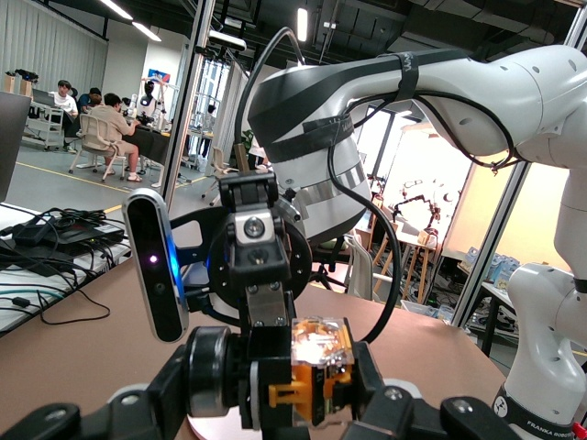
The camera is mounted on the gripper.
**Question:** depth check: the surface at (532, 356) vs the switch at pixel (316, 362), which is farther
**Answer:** surface at (532, 356)

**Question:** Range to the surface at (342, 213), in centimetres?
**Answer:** 38.6

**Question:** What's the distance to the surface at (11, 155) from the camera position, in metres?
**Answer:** 1.054

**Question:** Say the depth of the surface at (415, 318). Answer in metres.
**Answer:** 1.430

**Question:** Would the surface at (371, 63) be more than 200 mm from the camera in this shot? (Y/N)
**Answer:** Y

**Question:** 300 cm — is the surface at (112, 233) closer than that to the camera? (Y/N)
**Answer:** Y

